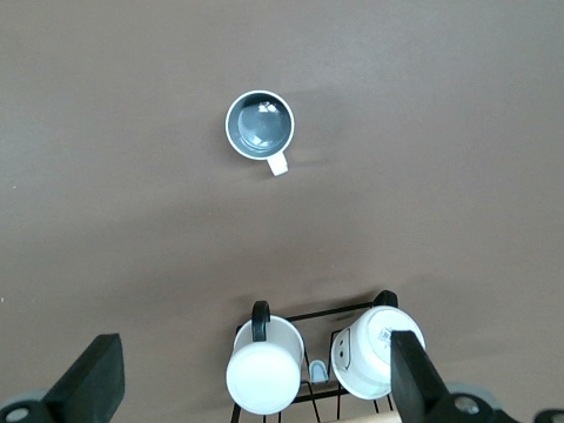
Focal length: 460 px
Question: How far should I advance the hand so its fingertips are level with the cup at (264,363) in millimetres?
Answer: ~328 mm.

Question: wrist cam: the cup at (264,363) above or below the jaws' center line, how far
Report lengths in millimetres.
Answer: Down 193 mm.

